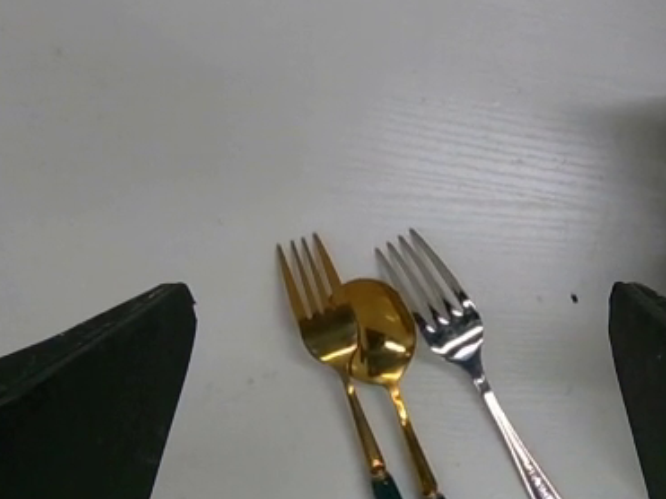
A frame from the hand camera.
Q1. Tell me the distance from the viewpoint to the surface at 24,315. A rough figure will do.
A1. 0.31 m.

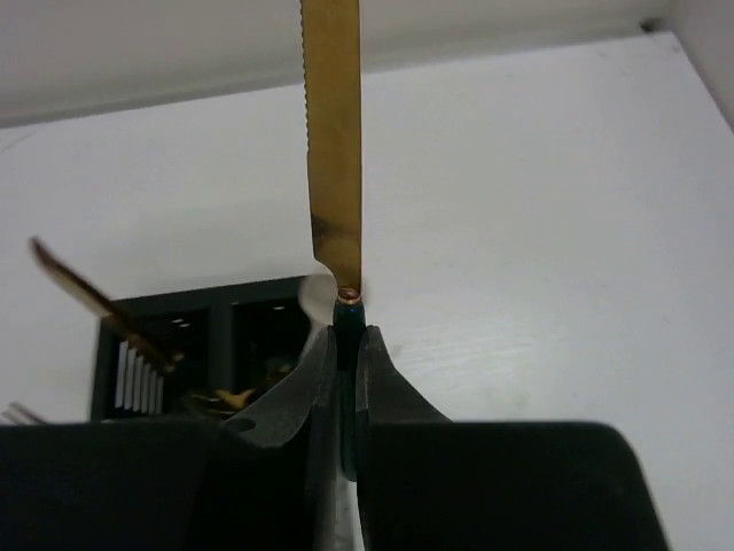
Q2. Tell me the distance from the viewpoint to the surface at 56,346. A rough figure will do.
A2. 0.47 m.

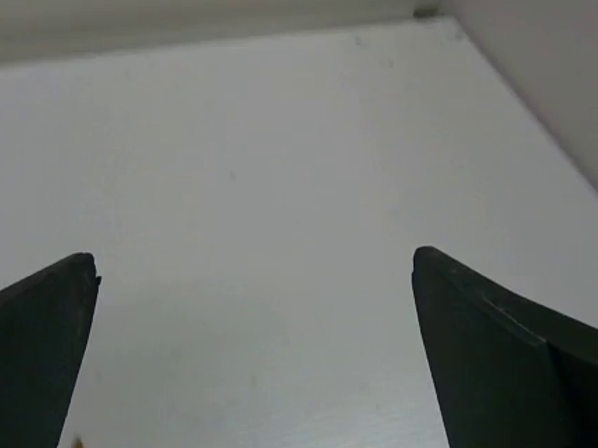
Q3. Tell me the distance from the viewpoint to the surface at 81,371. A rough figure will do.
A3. 0.29 m.

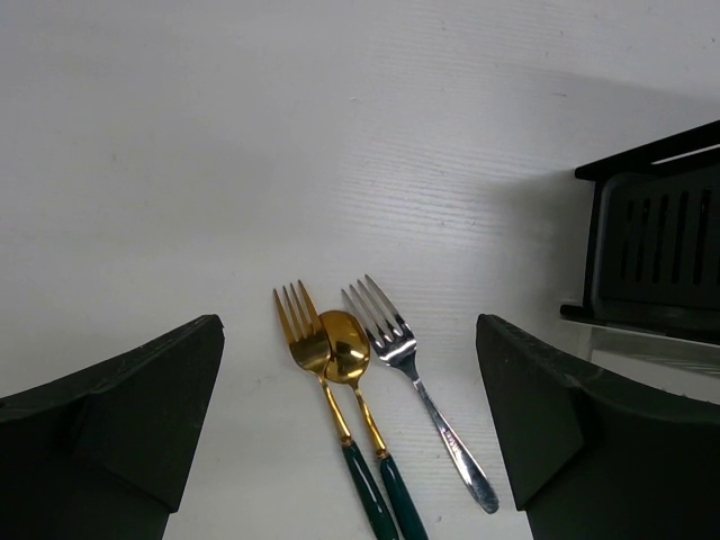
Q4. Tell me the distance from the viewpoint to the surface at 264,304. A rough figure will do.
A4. 0.28 m.

